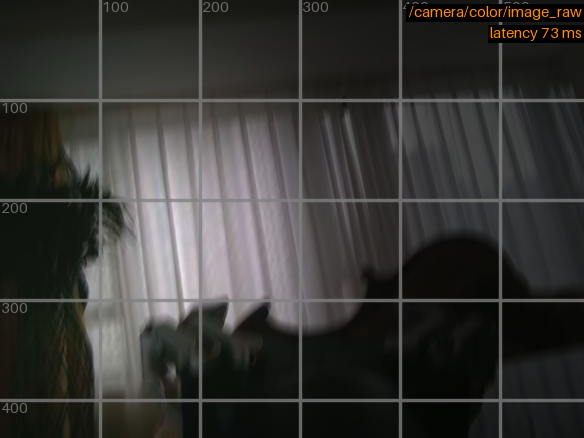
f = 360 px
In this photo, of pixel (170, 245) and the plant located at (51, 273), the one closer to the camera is the plant located at (51, 273).
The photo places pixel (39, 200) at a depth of 1.44 m.
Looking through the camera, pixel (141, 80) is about 2.09 m away.
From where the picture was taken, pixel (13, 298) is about 1.99 m away.
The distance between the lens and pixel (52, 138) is 2.25 m.
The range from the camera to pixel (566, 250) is 2.58 m.
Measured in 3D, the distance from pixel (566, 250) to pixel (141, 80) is 3.10 m.
